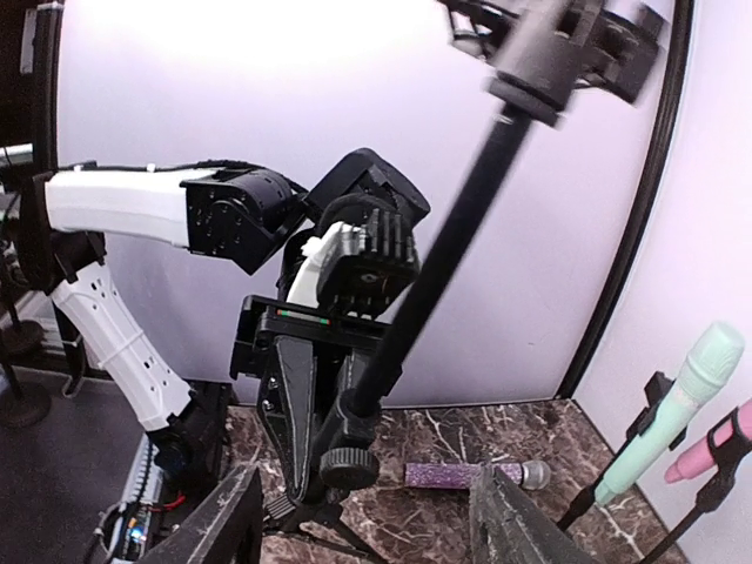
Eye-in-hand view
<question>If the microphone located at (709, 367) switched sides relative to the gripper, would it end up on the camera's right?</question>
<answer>no</answer>
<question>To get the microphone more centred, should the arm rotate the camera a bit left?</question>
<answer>no</answer>
